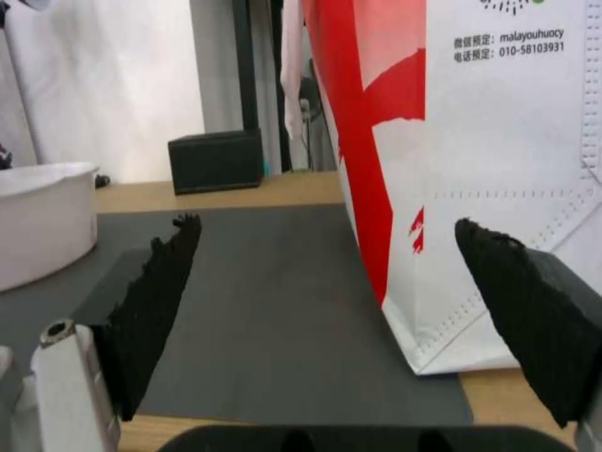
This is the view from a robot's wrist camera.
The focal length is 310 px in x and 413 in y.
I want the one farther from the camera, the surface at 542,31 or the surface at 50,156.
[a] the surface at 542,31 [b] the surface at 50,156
b
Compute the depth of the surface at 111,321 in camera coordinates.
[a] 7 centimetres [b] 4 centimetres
a
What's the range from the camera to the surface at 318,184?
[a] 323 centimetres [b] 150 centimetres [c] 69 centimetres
c
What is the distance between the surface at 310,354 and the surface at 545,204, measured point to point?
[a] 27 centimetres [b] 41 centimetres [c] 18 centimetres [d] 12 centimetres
c
